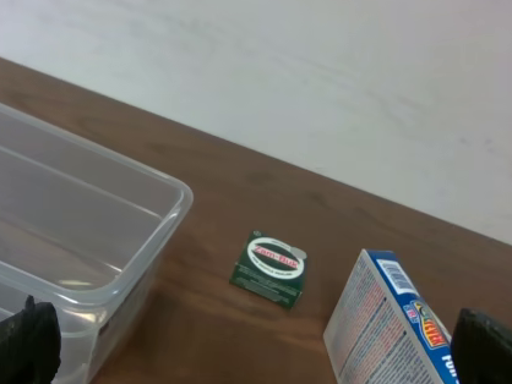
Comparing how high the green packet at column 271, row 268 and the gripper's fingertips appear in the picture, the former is higher.
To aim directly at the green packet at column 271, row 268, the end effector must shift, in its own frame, down.
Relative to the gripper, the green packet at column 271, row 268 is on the right.
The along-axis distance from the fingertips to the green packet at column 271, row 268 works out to 22.3 cm.
